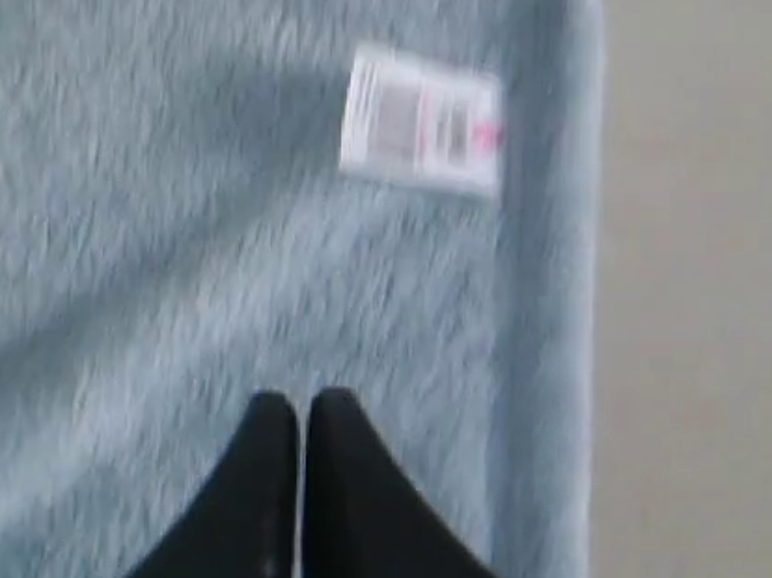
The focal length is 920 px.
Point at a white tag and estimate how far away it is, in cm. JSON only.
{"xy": [420, 122], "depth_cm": 23.1}
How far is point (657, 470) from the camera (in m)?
0.21
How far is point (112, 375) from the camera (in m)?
0.23
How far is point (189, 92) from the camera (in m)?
0.24
